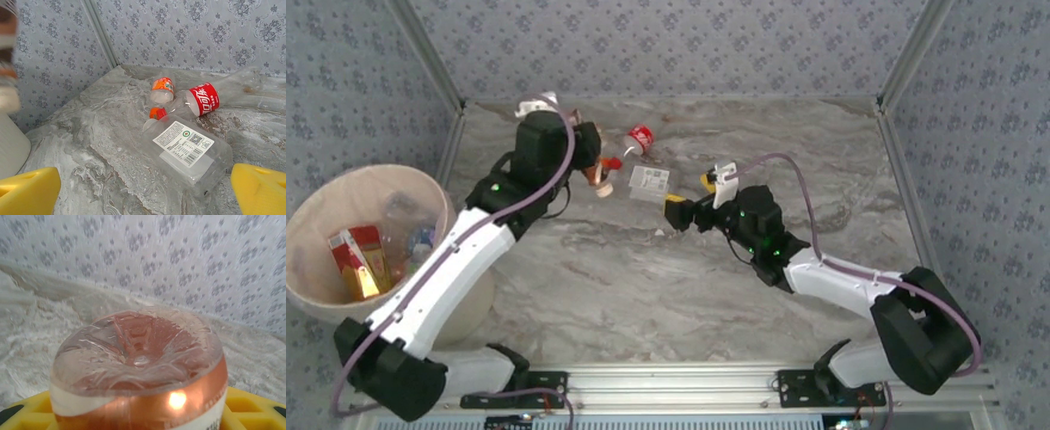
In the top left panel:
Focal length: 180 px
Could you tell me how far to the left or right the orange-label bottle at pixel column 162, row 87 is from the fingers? 4.6 centimetres to the right.
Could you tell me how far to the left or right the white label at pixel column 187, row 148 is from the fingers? 6.9 centimetres to the right.
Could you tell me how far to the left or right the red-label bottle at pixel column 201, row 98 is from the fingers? 11.7 centimetres to the right.
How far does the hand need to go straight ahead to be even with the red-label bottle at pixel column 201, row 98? 25.7 centimetres.
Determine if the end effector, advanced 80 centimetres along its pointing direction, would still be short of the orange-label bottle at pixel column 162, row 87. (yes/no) No.
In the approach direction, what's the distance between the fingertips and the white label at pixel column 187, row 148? 15.2 centimetres.
